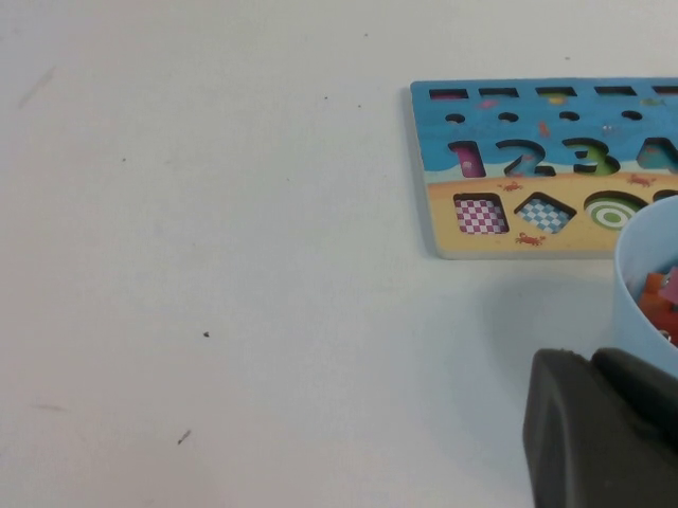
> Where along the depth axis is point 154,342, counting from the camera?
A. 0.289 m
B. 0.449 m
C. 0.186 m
A.
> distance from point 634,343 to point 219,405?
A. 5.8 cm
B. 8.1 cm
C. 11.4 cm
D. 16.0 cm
D.
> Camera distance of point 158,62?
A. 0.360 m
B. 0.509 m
B.
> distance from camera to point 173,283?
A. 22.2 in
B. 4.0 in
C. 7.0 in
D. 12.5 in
D.
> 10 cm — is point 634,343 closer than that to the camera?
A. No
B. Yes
A.
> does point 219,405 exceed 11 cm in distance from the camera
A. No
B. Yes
B.
